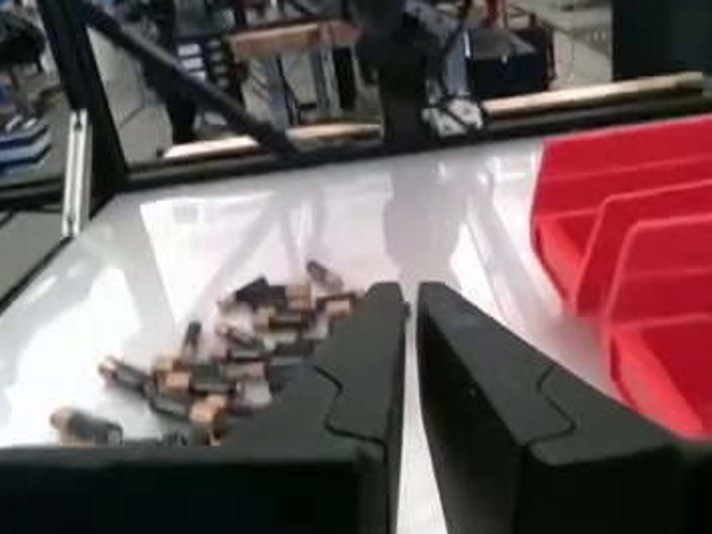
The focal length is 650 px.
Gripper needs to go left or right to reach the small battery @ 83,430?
Left, as far as I can tell.
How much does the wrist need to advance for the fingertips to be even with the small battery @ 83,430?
8.1 in forward.
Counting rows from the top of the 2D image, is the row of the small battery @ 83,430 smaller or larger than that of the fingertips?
The row number is larger for the small battery @ 83,430.
